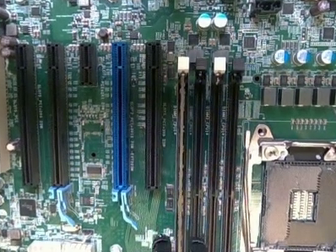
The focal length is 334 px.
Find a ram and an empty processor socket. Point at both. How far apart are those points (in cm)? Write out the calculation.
Ram: at (182, 191), depth ≈ 21.6 cm
Empty processor socket: at (300, 199), depth ≈ 21.1 cm
Difference across the image ≈ 7.5 cm
Depth difference = 21.6 - 21.1 = 0.5 cm
Straight-line distance = sqrt(difference across the image^2 + depth difference^2) = sqrt(7.5^2 + 0.5^2) = 7.5 cm
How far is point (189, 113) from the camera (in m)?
0.21
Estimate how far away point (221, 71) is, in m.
0.19
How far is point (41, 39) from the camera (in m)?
0.21
